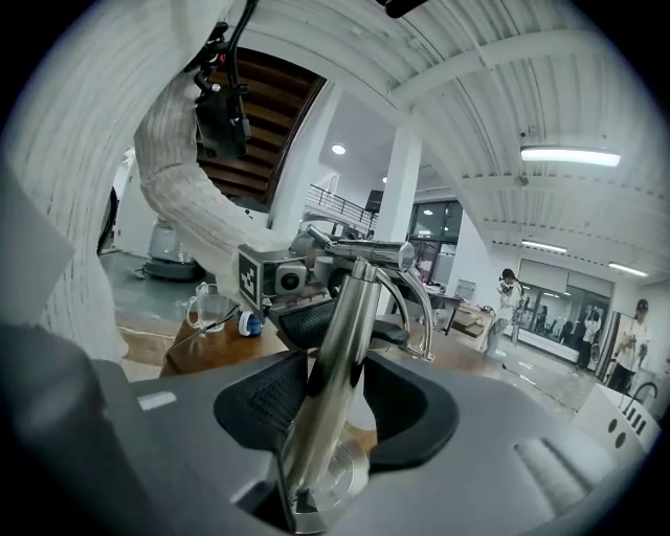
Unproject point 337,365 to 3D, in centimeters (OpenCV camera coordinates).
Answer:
(0.1, 6.2, 9.4)

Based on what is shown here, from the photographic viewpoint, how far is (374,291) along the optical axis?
0.098 meters

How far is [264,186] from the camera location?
1.942 m

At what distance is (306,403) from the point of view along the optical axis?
9.4 cm

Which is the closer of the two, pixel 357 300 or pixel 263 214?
pixel 357 300

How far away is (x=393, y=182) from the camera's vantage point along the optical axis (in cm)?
130.9

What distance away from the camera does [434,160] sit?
154.4 cm

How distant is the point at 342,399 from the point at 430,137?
2290 mm

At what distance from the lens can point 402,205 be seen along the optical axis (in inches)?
50.23

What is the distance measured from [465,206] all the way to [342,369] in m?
3.399

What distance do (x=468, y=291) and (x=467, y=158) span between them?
3724 millimetres

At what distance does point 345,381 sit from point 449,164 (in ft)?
8.541

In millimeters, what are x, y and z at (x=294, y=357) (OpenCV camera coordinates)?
(-26, 55, 90)

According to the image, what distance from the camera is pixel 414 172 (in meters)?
1.261

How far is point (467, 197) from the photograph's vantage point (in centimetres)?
205.5

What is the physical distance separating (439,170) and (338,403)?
254.9 centimetres

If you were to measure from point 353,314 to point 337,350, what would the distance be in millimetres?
25

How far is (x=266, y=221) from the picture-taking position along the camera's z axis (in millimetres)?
1558

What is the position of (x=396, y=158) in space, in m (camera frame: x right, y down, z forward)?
(0.582, -1.072, 1.281)
